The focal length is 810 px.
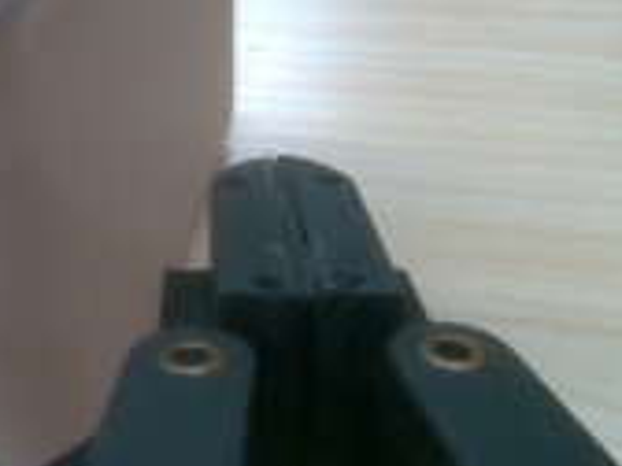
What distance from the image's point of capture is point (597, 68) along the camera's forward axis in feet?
0.964

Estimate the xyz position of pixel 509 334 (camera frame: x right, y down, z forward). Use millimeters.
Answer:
(50, 26, 218)

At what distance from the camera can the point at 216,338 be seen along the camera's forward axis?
74 mm

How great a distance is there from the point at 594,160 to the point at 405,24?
0.089 m

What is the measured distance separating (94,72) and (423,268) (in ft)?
0.461

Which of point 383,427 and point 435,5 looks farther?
point 435,5

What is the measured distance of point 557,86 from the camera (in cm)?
28.6

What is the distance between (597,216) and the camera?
0.247m

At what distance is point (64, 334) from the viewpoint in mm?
130

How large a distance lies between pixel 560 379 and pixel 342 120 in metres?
0.107

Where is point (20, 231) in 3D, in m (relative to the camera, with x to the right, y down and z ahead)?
(-0.044, 0.000, 0.116)

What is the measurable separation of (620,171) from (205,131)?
130 mm

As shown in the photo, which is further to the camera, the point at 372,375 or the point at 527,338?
the point at 527,338

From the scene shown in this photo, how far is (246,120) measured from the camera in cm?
26.7

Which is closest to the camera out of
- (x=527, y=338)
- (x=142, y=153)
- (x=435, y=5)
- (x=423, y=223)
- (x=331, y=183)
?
(x=331, y=183)

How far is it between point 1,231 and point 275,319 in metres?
0.056

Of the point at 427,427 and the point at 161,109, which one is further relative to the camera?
the point at 161,109

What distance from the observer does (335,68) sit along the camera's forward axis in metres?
0.288

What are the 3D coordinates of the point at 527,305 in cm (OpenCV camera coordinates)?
(5.6, 1.9, 22.4)

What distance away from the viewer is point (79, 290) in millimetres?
130

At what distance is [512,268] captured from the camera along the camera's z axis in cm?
23.2

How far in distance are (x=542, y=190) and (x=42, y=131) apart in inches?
7.01

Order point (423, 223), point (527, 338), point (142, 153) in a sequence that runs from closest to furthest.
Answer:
point (142, 153) → point (527, 338) → point (423, 223)
